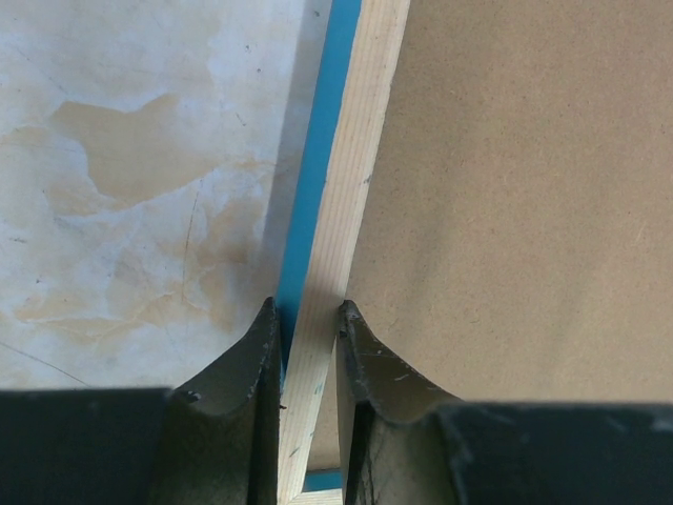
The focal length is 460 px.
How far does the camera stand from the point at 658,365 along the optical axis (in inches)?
10.12

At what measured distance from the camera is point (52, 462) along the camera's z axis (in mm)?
30

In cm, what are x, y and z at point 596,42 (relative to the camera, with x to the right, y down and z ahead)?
(9.6, -7.8, 17.3)

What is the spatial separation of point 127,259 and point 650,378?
275 millimetres

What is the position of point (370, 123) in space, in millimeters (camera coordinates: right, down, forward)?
(10, -37, 131)

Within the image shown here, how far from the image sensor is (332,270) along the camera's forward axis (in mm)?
139

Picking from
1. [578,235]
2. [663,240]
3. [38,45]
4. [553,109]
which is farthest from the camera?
[663,240]

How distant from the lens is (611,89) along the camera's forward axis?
18.3 cm

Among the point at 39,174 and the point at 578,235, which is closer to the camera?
the point at 39,174

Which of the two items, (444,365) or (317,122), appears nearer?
(317,122)

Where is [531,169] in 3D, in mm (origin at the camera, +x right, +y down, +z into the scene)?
(74, -32, 178)

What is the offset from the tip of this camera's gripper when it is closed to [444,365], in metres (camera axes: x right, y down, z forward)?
(0.052, 0.027, 0.039)

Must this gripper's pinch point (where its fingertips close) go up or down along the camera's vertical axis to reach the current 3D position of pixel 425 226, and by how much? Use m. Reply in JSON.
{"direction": "up", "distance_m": 0.029}

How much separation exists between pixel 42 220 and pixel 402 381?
102 millimetres

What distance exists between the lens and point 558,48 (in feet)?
0.546

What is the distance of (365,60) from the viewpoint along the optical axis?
126 mm

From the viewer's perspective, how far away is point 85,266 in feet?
0.410

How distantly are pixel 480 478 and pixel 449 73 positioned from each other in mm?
143

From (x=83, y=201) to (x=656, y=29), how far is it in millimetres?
218

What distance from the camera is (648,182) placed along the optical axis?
0.209m

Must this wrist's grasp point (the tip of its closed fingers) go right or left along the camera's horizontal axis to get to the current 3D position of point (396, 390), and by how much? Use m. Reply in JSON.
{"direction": "right", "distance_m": 0.018}

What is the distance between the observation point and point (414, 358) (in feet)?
0.592

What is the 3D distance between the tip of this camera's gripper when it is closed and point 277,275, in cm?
1.7

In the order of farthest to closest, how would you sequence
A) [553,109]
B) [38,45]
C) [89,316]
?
[553,109], [89,316], [38,45]

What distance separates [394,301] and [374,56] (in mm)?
85

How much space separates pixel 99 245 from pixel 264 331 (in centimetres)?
5.5

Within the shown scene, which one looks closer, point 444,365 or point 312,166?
point 312,166
